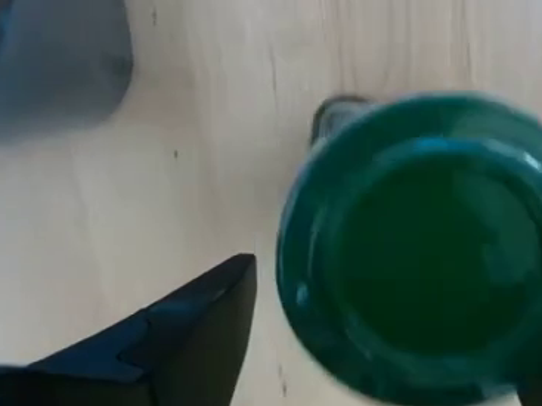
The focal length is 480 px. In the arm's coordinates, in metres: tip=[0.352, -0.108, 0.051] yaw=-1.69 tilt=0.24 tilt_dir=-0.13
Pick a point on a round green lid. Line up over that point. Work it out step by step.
Round green lid: pixel (439, 250)
Spot straight below the gripper: (373, 279)
Error right in the image: about 0.005 m
Error up in the image: about 0.017 m
Image right, in the arm's axes = (cos(yaw), sin(yaw)) = (cos(-1.69), sin(-1.69)) = (-0.119, -0.993)
Image up, in the arm's axes = (-sin(yaw), cos(yaw)) = (0.993, -0.119)
Move = error right * image right + error up * image up = 0.005 * (-0.119, -0.993) + 0.017 * (0.993, -0.119) = (0.016, -0.007) m
New position = tip + move = (0.352, -0.108) + (0.016, -0.007) = (0.368, -0.115) m
Distance to move = sqrt(0.016^2 + (-0.007)^2) = 0.017 m
Lined up before the move (within 0.02 m)? 0.017 < 0.02, so yes
